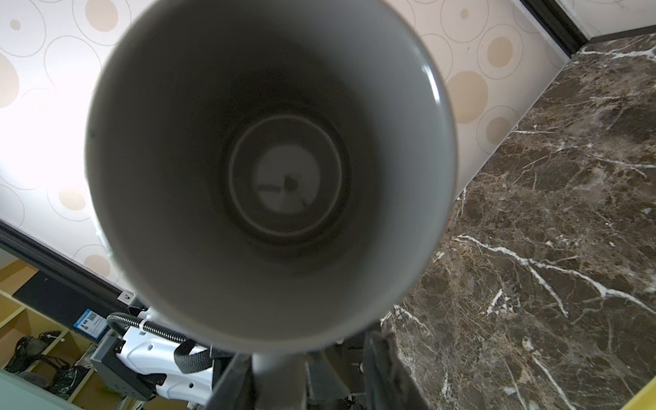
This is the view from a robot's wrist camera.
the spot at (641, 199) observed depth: 15 in
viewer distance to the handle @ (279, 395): 3 in
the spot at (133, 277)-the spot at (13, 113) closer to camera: the spot at (133, 277)
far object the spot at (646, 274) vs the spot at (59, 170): the spot at (59, 170)
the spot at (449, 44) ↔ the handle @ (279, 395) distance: 28 in
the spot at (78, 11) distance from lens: 20 in
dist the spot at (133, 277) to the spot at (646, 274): 18 in
